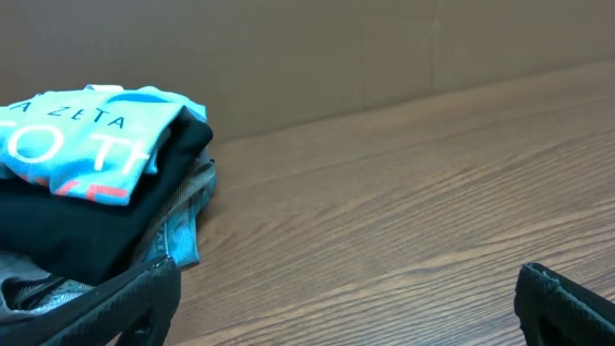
1. Poking the T-shirt @ (76, 235) so it moves toward the image's vertical centre line: right or left side?
Left
2. If a marble started at the T-shirt @ (76, 235) and rolled straight toward the left edge of the photo, would it cross the photo's centre line?
No
